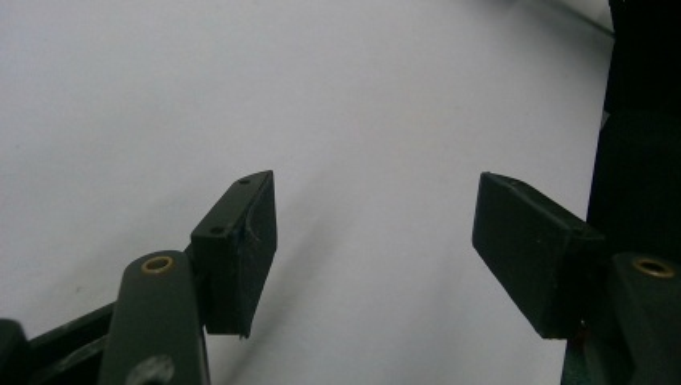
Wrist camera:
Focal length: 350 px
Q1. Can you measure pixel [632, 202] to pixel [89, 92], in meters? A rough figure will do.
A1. Best guess: 0.32 m.

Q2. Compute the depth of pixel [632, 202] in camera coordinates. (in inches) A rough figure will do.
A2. About 9 in.

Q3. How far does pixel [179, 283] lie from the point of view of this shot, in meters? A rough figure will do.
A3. 0.06 m, roughly.

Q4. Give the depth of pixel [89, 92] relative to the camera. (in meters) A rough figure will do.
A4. It's roughly 0.16 m from the lens.

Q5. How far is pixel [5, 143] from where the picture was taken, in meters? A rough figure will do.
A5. Roughly 0.14 m from the viewpoint.

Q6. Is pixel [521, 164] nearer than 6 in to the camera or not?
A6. nope

